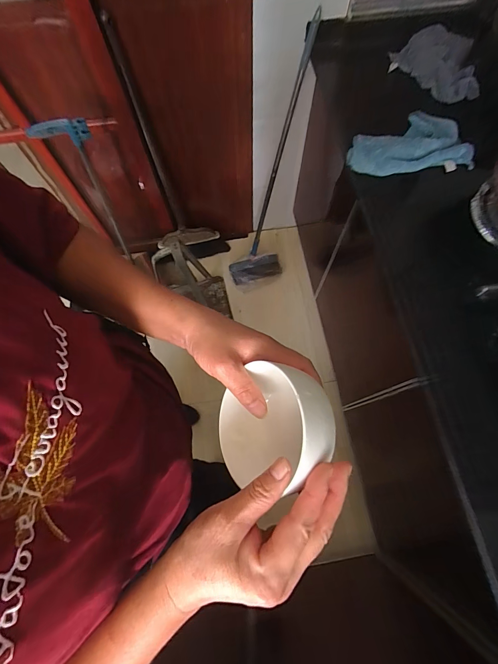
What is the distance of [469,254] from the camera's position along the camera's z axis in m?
1.24

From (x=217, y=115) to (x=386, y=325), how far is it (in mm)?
1152

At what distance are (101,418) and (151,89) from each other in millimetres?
1104

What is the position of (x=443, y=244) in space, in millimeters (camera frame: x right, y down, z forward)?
(775, -347, 1262)

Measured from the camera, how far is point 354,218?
1.34m

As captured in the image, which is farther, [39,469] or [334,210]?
[334,210]

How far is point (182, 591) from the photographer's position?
0.695 ft

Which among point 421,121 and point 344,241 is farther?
point 344,241

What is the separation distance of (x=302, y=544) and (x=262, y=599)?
0.04m

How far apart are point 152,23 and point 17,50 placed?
342mm

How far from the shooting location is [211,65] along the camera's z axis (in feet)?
2.86

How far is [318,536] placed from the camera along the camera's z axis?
21.2 centimetres

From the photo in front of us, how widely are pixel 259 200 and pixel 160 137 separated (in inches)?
17.92

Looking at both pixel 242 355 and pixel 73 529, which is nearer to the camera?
pixel 73 529

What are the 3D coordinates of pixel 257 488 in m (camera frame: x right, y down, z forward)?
(0.006, 0.108, 0.219)

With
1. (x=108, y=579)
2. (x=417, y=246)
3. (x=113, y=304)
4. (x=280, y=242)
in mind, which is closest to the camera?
(x=108, y=579)

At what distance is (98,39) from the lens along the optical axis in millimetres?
821

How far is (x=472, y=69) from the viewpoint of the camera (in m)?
0.72

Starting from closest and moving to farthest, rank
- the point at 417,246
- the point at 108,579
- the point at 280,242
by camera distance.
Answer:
the point at 108,579
the point at 417,246
the point at 280,242

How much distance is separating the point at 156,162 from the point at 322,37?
2.146ft

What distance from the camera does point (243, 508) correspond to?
213 mm

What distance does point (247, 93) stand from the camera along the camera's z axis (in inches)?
37.23

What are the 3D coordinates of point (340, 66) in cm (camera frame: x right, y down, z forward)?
(25.3, -73.1, 87.1)
